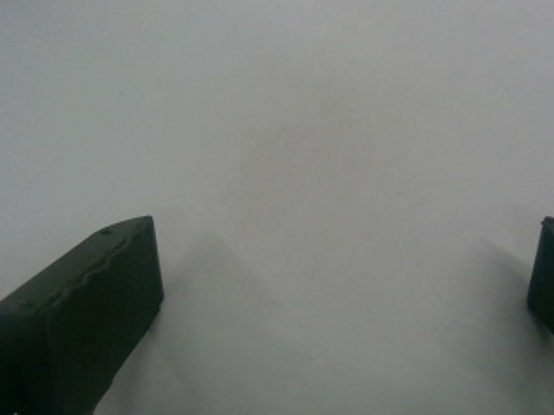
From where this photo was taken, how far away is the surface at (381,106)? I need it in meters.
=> About 0.121 meters
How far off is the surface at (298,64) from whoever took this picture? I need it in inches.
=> About 5.2 inches
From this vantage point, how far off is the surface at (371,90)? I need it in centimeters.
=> About 12.4 centimeters
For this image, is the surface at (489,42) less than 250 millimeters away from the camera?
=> Yes
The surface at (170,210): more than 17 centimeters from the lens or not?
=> No
